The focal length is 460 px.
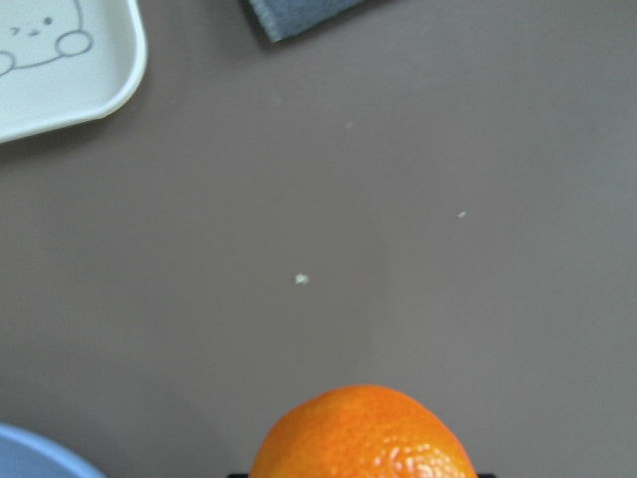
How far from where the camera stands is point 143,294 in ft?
0.748

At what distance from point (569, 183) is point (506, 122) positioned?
0.042 m

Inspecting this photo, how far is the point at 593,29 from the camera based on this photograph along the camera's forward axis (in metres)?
0.215

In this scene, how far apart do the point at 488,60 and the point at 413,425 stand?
174mm

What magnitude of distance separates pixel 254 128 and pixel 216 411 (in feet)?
0.461

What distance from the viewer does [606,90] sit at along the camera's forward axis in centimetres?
21.6

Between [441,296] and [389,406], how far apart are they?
0.341ft

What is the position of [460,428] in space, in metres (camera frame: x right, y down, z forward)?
(0.068, 0.093, 0.223)

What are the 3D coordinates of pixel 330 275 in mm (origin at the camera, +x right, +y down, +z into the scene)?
(5, 18, 224)

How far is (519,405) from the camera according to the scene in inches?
8.74

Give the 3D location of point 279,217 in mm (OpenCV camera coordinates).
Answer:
(-20, -10, 224)

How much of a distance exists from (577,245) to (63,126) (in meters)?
0.252

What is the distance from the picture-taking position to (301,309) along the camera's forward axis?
22.5 centimetres

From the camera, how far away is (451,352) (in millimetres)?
223

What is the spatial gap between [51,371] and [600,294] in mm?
273

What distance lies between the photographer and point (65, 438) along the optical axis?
23.2 centimetres

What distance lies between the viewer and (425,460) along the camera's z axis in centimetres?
11.5

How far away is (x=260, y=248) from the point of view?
225mm
